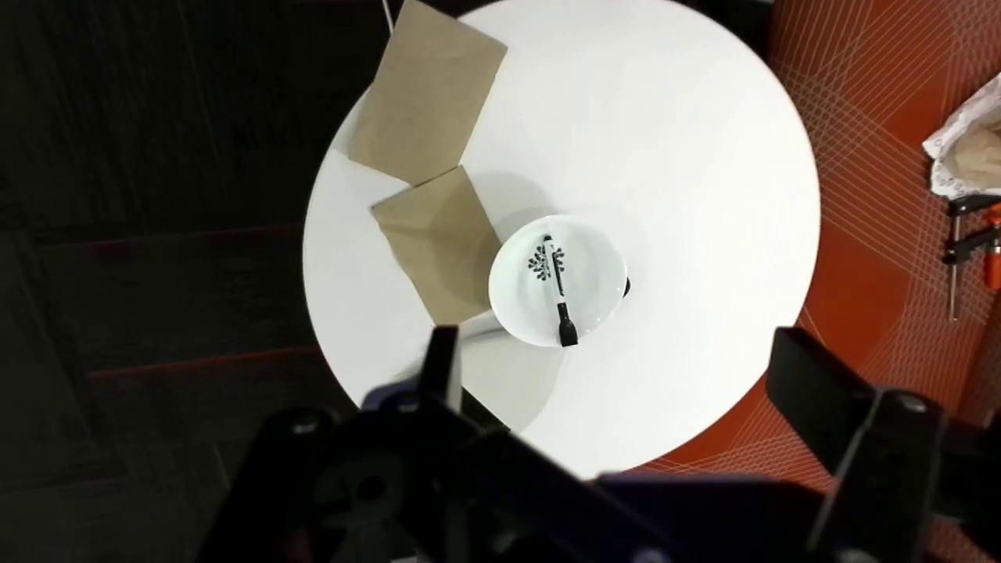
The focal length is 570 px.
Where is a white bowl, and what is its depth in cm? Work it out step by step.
Pixel: (522, 294)
Opposite edges: (504, 328), (605, 235)
Size in pixels = √((605 − 504)² + (328 − 235)²) = 137 px
Real size ≈ 14.2 cm
Distance from the camera = focal length × real size / size in pixels = 570 × 14.2 / 137 = 59.1 cm
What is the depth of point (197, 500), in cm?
154.1
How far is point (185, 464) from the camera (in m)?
1.49
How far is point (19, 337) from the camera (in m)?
1.28
